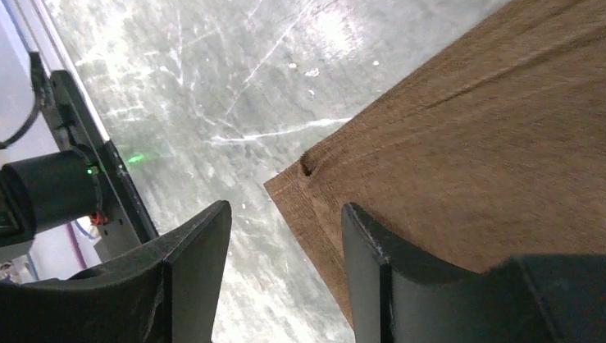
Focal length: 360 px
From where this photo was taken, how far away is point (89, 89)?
31 centimetres
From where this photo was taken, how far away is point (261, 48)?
19 centimetres
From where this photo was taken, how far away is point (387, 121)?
16 centimetres
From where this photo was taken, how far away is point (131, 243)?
32 centimetres
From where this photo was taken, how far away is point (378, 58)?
16 centimetres
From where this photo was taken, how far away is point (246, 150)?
22 centimetres
